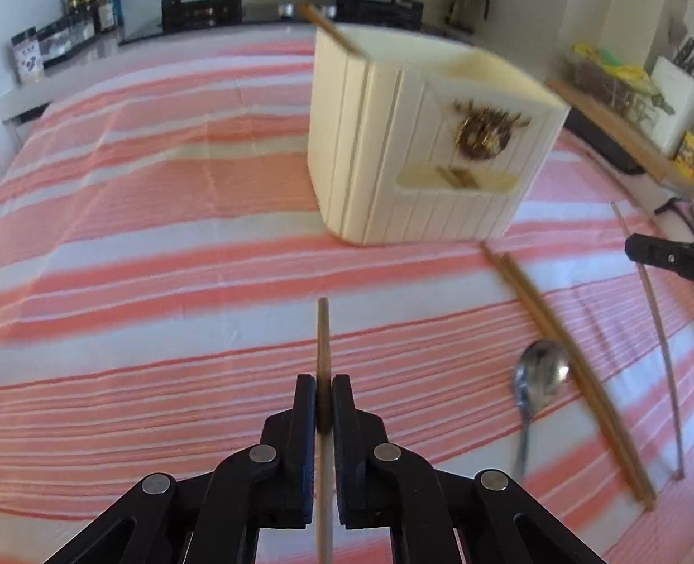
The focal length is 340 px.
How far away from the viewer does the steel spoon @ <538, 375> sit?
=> Approximately 173 mm.
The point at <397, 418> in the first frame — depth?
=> Approximately 165 mm.
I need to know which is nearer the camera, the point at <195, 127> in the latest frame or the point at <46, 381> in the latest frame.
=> The point at <46, 381> in the latest frame.
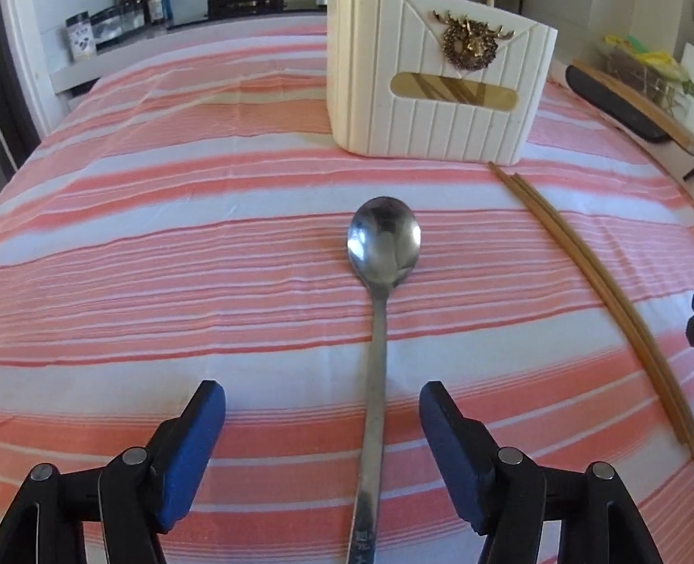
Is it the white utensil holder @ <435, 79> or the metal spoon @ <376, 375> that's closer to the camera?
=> The metal spoon.
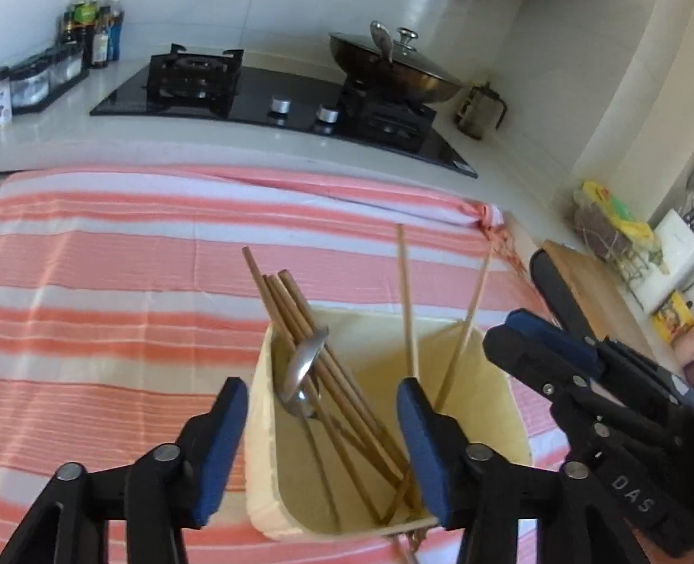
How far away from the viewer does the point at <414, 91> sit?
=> Approximately 610 mm.
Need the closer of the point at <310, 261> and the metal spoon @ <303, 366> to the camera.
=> The metal spoon @ <303, 366>.
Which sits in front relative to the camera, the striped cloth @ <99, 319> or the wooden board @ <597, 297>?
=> The striped cloth.
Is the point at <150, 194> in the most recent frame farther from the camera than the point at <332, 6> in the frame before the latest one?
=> Yes.
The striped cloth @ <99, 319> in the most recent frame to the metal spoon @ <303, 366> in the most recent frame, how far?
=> Approximately 224 mm.
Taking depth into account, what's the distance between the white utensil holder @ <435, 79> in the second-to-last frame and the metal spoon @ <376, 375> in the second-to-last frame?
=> Approximately 185 mm.
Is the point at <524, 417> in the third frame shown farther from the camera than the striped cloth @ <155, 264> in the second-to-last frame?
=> Yes.
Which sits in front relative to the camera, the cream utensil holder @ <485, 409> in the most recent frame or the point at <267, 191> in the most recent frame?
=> The cream utensil holder @ <485, 409> in the most recent frame.
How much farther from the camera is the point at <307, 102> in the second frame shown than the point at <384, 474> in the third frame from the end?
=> 233 mm.
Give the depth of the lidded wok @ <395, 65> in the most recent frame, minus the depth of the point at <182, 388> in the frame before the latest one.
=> 429 mm.
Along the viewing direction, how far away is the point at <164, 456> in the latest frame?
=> Approximately 67 mm.
